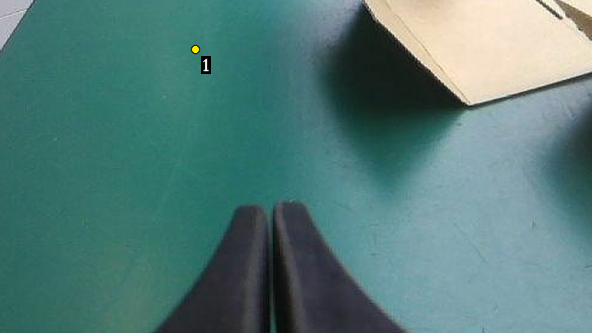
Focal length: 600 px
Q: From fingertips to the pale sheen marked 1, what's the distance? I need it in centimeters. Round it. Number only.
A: 37
